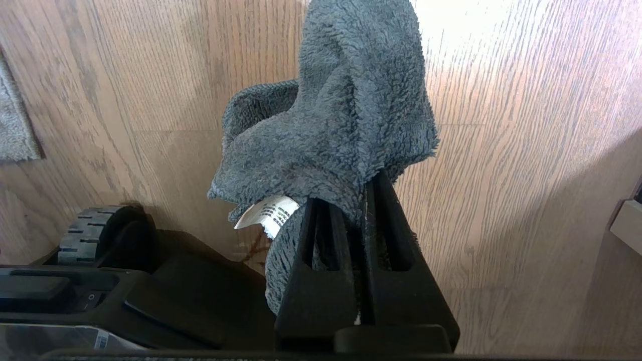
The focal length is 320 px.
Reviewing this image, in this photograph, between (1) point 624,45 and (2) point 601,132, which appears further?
(2) point 601,132

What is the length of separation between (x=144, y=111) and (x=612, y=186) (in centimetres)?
71.6

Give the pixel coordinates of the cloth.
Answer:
(340, 115)

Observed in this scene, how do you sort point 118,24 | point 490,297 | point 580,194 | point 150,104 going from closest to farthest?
1. point 118,24
2. point 150,104
3. point 580,194
4. point 490,297

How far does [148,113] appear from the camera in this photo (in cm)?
45.6

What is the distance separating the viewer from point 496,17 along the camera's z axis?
0.390 m

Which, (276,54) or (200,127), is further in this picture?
(200,127)

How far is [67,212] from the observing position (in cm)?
53.8

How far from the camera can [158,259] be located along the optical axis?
0.543 m

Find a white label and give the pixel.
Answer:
(268, 213)

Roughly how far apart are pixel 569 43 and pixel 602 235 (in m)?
0.338

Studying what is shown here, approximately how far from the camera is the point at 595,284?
58.7cm

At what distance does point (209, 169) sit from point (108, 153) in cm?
15.5

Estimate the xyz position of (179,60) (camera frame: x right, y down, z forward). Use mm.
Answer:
(-190, -161, 422)

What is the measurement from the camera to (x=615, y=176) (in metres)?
0.493

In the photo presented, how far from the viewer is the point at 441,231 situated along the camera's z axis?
53.4 cm

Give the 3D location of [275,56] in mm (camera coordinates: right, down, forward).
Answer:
(-62, -162, 415)

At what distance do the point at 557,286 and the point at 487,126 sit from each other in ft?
1.193

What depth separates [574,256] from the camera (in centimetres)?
55.9
